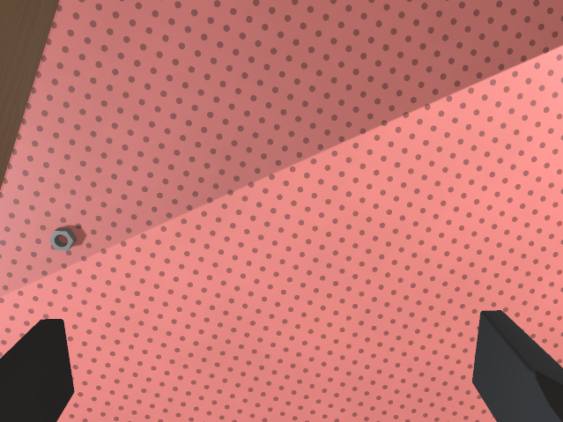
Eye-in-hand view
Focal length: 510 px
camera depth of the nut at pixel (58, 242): 33 centimeters
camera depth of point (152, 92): 31 centimeters
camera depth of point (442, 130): 32 centimeters
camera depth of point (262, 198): 33 centimeters
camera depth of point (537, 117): 32 centimeters
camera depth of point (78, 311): 34 centimeters
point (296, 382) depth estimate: 36 centimeters
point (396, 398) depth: 37 centimeters
